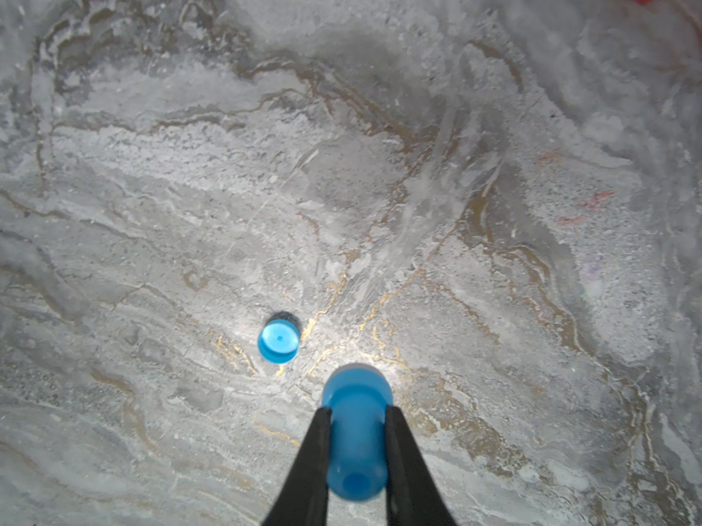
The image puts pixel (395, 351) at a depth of 198 millimeters.
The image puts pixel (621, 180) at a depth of 172 millimeters.
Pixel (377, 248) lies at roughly 183 millimeters from the camera.
